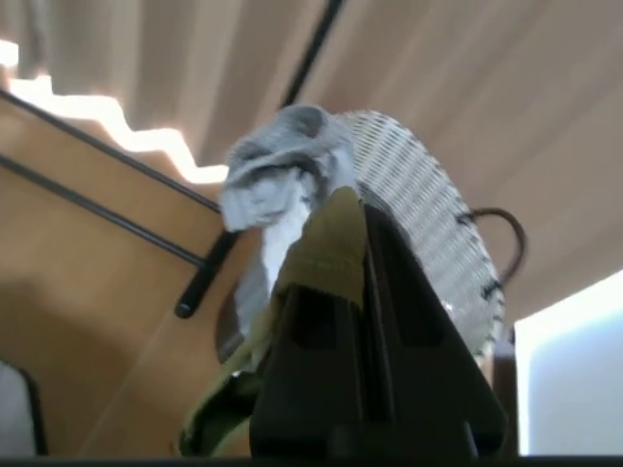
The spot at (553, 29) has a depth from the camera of 0.676 m.
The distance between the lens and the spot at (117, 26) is 0.848 m.
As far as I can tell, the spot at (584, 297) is 0.959 m from the camera.
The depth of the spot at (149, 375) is 0.747 m.
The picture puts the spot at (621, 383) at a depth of 0.793 m.
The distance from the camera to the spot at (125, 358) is 0.745 m.
